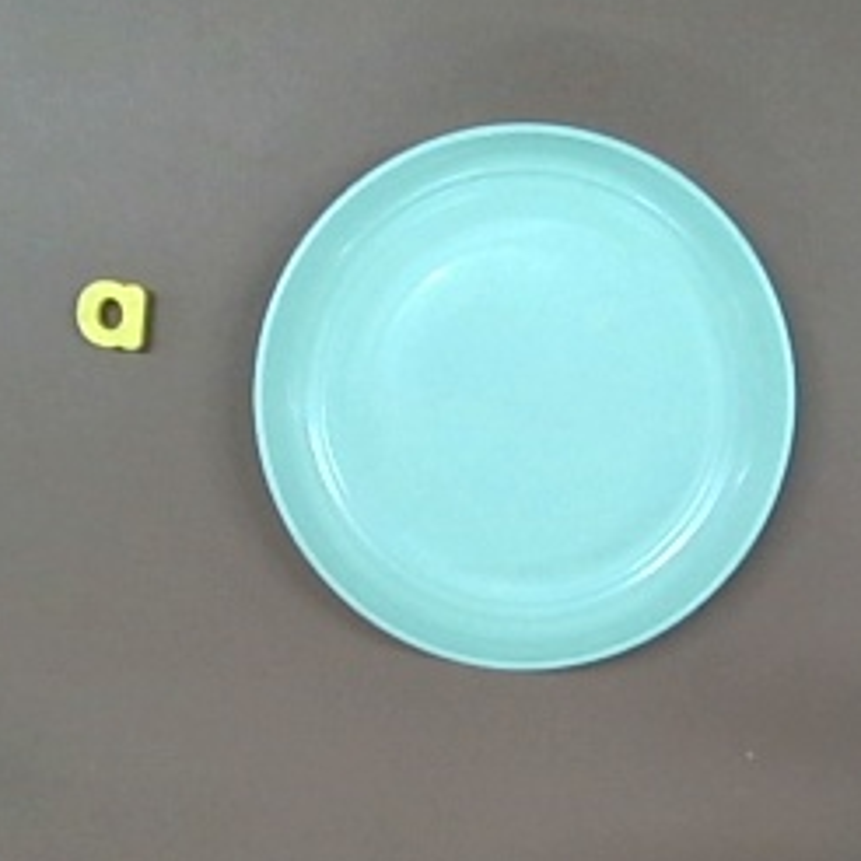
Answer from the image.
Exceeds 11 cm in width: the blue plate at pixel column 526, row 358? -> yep
